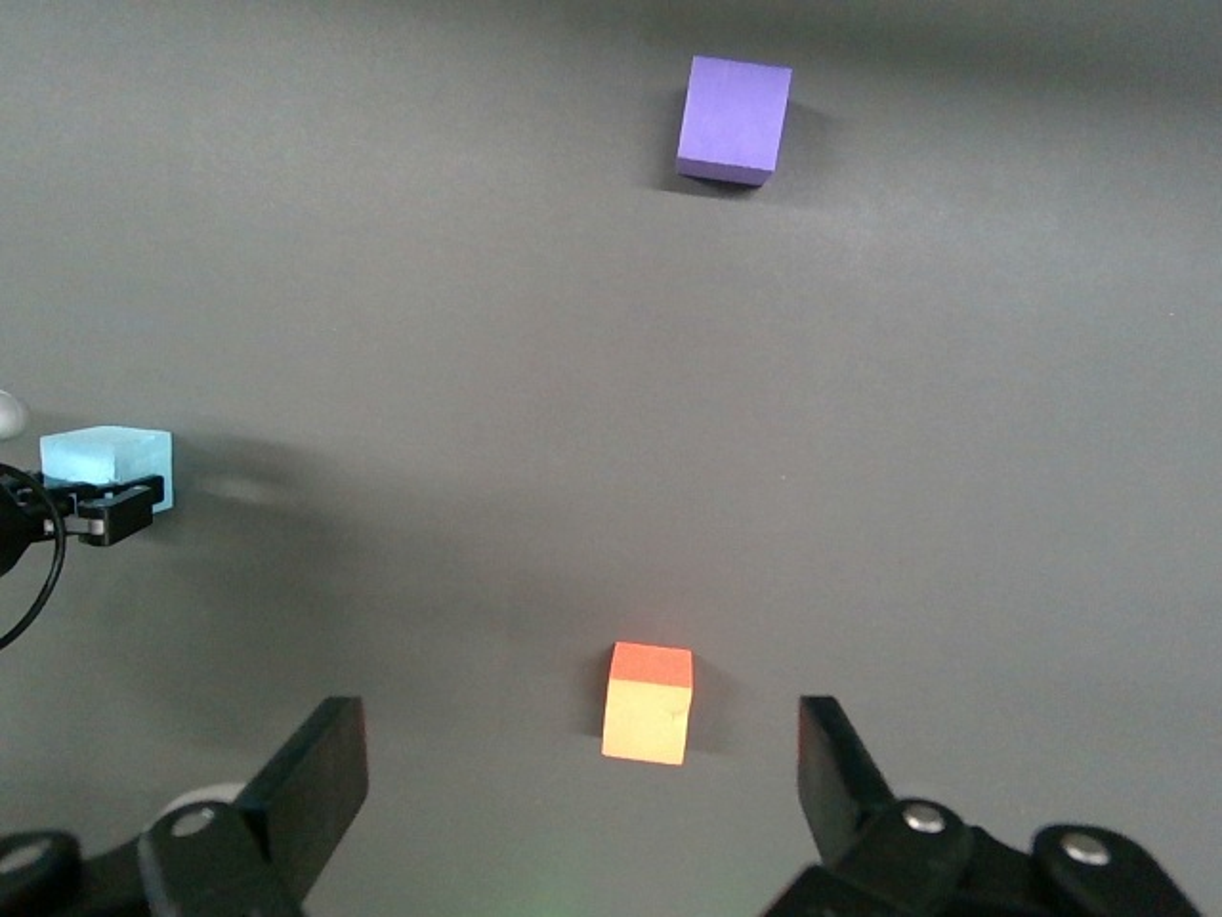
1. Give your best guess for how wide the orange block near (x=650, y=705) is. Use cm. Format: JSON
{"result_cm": 6.1}
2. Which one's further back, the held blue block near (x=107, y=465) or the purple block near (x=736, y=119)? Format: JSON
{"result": "held blue block"}
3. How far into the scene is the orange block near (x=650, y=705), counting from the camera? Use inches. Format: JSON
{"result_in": 21.0}
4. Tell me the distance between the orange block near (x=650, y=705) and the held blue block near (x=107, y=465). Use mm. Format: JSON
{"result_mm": 427}
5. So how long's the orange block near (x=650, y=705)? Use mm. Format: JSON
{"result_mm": 85}
